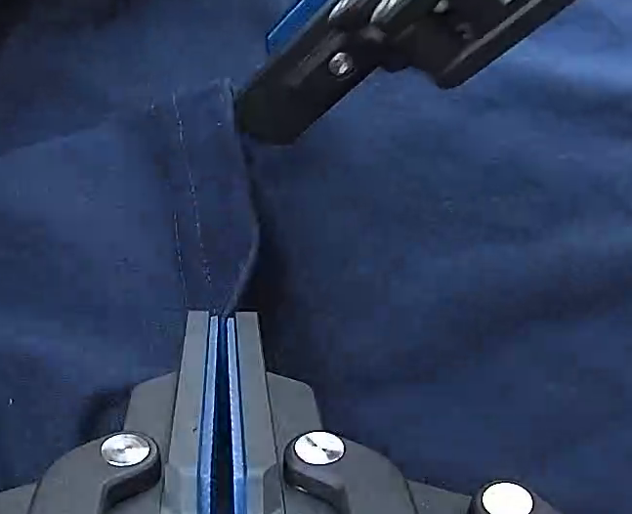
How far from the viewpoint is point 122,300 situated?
0.146m

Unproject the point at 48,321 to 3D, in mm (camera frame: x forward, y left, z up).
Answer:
(141, 66, -18)

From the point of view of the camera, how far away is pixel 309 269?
0.153 meters

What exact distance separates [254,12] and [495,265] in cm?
11.0

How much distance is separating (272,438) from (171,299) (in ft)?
0.227

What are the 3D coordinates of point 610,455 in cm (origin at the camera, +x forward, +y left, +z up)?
(14.0, -7.8, -5.4)

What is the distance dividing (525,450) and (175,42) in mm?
157

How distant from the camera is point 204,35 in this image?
7.09 inches

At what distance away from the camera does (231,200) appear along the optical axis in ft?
0.513

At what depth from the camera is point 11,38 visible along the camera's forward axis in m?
0.174

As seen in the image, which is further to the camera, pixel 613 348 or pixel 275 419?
pixel 613 348

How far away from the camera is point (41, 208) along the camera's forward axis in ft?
0.487

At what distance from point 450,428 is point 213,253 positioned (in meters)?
0.074

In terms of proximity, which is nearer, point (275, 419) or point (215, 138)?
point (275, 419)

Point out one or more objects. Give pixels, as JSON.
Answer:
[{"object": "navy blue sweatshirt", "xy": [527, 251]}]

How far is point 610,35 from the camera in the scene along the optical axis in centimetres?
19.4

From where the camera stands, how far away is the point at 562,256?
0.514 ft
